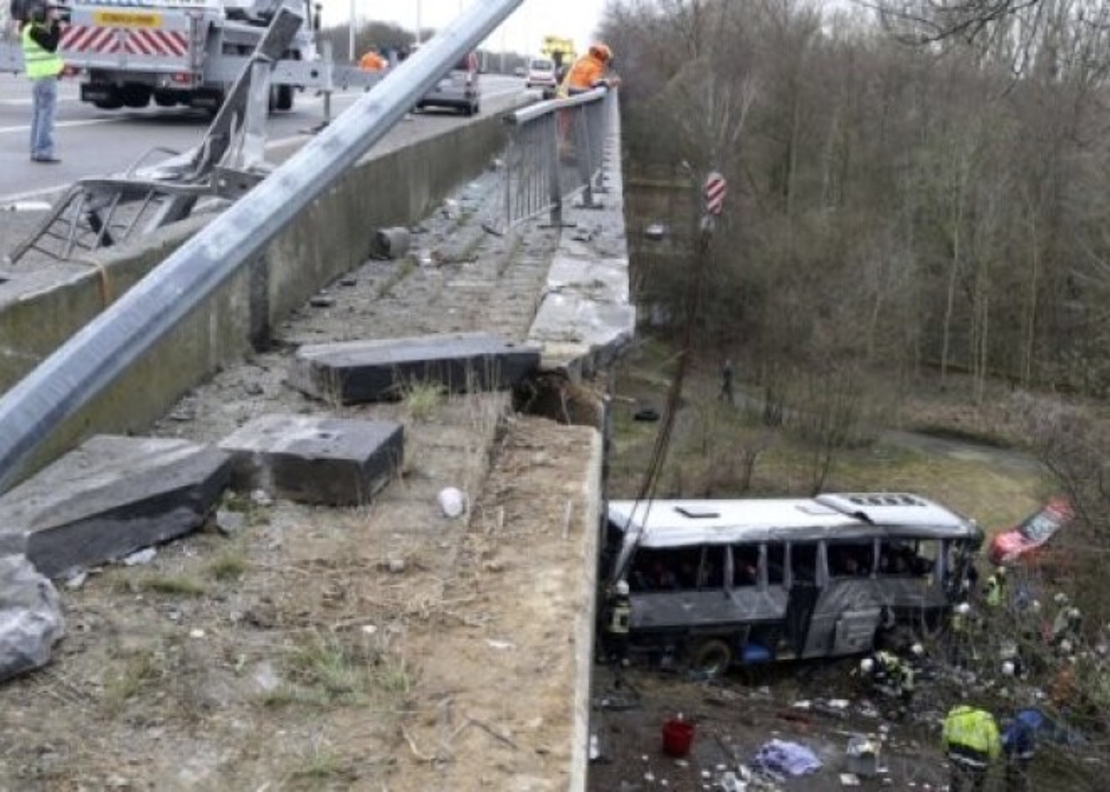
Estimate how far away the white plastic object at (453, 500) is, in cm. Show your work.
Endpoints: (451, 486), (451, 518)
Physical size ≈ 10.1 cm
Size in the image = 518 − 486 = 32 px
Focal length ≈ 1270 px
Distance = focal length × physical size / size in the image = 1270 × 10.1 / 32 = 400.8 cm
